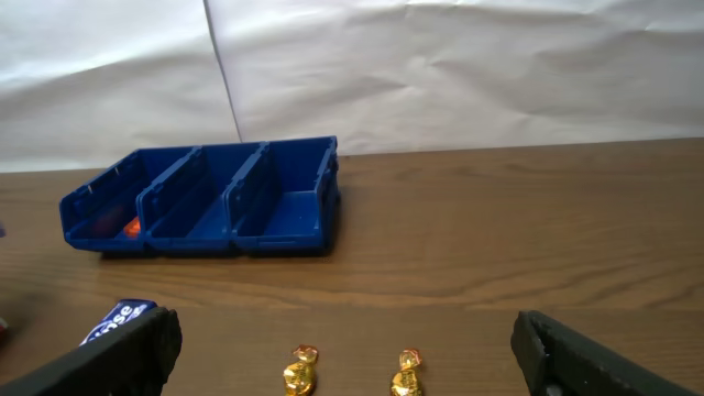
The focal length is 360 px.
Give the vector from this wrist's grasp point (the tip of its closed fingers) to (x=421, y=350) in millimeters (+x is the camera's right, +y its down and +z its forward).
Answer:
(56, 85, 181)

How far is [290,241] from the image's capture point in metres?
0.37

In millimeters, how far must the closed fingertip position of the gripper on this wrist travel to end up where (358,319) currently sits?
224

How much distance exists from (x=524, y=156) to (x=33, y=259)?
68.6cm

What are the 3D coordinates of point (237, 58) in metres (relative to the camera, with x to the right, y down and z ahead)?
(-0.174, -0.219, 0.552)

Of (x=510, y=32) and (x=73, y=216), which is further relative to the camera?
(x=510, y=32)

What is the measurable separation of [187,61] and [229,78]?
0.07 meters

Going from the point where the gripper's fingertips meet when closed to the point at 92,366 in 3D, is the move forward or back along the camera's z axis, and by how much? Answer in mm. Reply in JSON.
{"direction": "back", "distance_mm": 33}

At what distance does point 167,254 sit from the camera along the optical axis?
1.381ft

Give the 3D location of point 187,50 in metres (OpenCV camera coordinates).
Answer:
(-0.250, -0.233, 0.551)

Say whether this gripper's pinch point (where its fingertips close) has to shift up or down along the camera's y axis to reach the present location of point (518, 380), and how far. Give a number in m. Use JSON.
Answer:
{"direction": "down", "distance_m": 0.095}

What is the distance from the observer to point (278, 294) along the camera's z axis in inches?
13.72

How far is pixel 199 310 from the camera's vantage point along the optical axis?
0.34m

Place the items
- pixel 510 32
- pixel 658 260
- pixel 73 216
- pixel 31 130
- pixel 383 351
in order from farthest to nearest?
pixel 31 130 > pixel 510 32 > pixel 73 216 > pixel 658 260 > pixel 383 351

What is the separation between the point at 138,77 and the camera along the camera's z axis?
0.59 meters

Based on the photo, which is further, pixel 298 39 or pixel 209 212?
pixel 298 39

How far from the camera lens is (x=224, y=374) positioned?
0.28 metres

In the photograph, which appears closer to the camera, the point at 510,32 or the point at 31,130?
the point at 510,32

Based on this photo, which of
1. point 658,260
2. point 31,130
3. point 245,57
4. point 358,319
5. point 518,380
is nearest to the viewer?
point 518,380

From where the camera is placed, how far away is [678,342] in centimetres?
26.4

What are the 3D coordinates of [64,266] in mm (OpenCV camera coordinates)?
(-341, 78, 427)

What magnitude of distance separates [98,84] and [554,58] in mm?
721

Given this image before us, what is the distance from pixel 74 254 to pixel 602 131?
0.76m

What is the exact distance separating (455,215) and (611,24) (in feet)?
1.10

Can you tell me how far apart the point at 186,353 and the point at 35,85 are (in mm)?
621

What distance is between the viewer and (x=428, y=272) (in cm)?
35.5

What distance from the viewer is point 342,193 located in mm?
510
